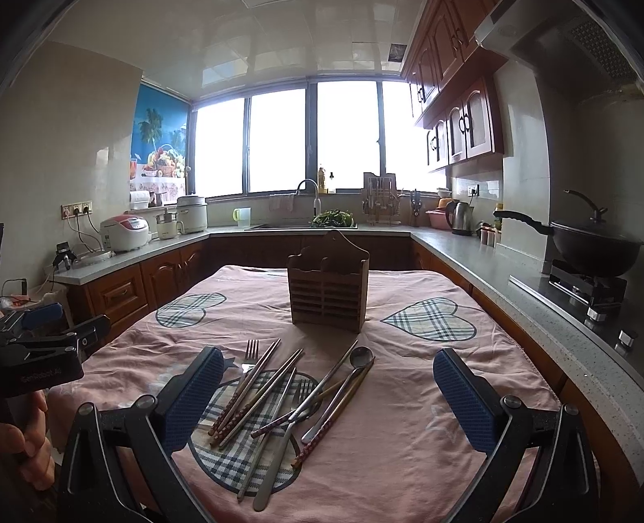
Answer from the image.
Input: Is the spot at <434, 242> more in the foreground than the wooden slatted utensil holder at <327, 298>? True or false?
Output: false
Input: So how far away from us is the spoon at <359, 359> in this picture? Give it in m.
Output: The depth is 0.349m.
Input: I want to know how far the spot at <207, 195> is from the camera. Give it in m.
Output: Its depth is about 2.470m.
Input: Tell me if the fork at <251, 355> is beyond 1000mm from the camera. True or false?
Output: false
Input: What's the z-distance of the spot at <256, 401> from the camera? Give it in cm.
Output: 28.3cm from the camera.
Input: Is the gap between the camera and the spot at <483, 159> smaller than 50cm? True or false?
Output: false
